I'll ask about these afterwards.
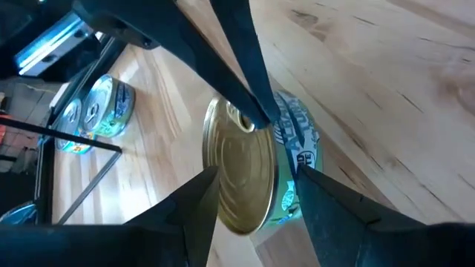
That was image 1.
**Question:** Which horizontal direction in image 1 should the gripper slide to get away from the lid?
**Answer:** Right.

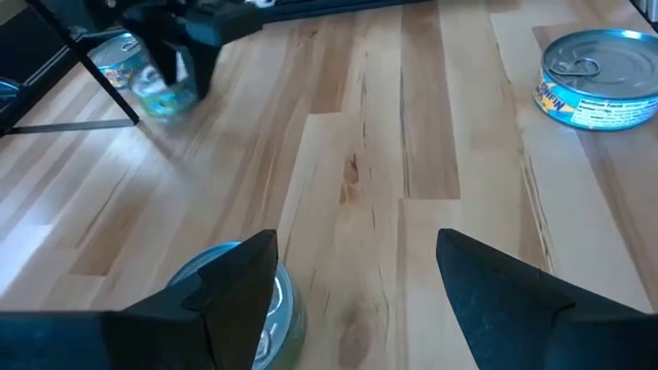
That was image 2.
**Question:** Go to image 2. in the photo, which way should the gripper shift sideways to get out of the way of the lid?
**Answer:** Left.

